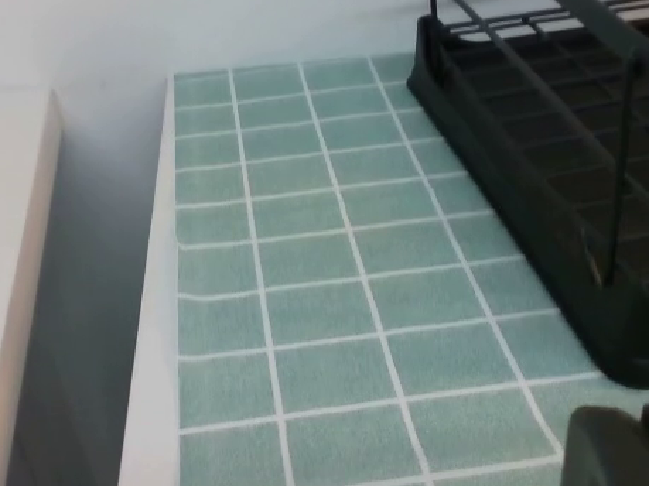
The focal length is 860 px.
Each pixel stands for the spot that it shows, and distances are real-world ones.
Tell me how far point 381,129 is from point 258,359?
0.745 feet

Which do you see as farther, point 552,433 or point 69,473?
point 69,473

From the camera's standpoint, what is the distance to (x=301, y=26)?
0.631 m

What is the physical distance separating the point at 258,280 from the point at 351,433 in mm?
111

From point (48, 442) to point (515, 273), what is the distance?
57.4 centimetres

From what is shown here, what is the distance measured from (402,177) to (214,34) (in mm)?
216

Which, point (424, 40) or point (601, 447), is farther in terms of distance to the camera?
point (424, 40)

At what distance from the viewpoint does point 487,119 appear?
1.545 feet

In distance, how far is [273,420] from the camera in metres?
0.335

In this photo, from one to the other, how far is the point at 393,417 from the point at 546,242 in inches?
4.75

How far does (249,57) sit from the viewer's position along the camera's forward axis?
2.099 feet

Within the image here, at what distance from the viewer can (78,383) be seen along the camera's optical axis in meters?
0.790

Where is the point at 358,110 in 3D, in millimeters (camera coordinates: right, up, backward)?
(22, 87, -569)

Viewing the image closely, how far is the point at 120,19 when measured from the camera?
0.615m

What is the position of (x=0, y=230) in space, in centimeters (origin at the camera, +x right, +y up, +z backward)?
(-18.3, 0.7, -48.6)

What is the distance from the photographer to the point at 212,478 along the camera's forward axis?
1.023 ft

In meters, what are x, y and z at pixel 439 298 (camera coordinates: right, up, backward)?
(0.053, -0.026, -0.397)

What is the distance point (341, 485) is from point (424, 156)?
0.834ft

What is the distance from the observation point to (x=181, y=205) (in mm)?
481

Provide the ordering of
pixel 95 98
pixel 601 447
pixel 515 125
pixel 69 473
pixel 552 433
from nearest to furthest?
1. pixel 601 447
2. pixel 552 433
3. pixel 515 125
4. pixel 95 98
5. pixel 69 473

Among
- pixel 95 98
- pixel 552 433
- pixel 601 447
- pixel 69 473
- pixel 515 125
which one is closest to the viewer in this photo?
pixel 601 447

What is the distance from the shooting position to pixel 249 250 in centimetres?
43.8

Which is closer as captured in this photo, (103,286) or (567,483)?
(567,483)
